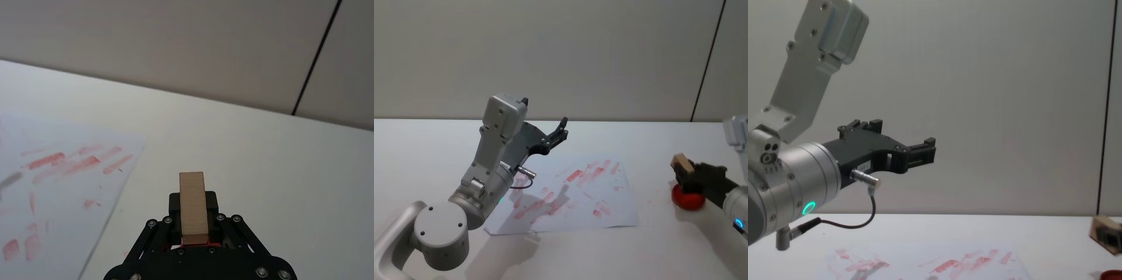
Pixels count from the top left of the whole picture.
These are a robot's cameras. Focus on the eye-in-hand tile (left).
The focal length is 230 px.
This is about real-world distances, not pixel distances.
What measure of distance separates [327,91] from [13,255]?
398 mm

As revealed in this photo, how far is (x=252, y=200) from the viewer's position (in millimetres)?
248

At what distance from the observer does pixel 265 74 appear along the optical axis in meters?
0.32

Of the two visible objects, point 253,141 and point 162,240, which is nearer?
point 162,240

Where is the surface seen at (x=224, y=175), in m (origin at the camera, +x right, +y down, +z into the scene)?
(0.044, 0.041, 0.270)

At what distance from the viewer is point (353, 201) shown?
0.24 meters

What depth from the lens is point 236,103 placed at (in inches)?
14.33

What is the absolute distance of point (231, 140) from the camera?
305 mm

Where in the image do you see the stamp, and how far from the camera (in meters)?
(192, 201), 0.155 meters

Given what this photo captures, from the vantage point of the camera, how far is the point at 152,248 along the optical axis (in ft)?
0.40

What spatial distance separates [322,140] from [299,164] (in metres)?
0.06

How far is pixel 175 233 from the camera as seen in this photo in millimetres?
144

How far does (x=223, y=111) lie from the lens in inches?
13.52

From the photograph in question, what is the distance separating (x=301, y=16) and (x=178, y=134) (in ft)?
0.66

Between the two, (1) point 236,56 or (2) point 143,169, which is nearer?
(2) point 143,169

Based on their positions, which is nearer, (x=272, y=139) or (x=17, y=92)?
(x=272, y=139)

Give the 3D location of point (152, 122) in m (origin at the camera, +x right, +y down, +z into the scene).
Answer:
(-0.050, -0.026, 0.333)

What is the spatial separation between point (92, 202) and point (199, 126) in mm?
167
